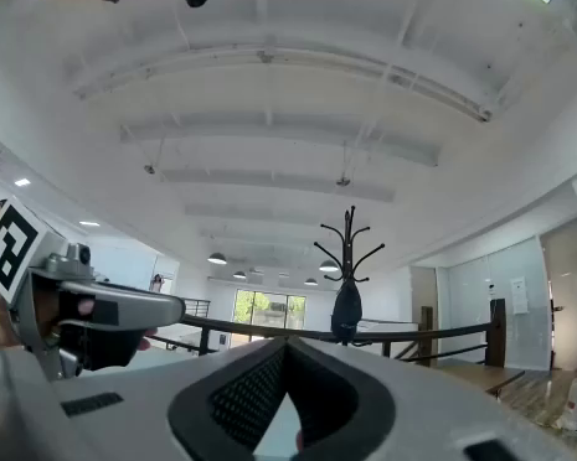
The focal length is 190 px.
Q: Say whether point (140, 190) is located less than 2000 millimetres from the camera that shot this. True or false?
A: false
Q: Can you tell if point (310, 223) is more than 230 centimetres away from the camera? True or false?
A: true
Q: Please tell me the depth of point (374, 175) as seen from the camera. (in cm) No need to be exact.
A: roughly 345 centimetres
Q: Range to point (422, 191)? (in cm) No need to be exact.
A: roughly 317 centimetres
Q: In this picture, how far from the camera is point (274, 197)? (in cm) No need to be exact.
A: roughly 451 centimetres
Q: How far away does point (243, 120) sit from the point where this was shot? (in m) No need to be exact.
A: roughly 2.66 metres
